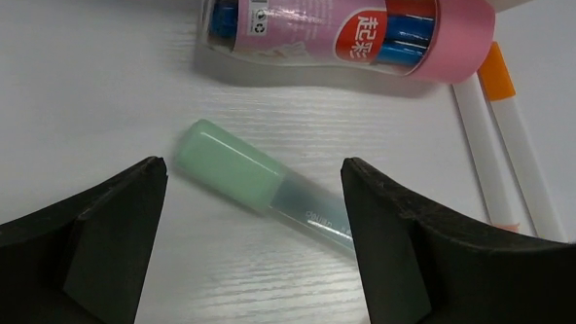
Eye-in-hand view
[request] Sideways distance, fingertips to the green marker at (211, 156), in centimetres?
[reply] Left: 1.7 centimetres.
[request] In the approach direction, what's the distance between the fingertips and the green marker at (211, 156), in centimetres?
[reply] 0.8 centimetres.
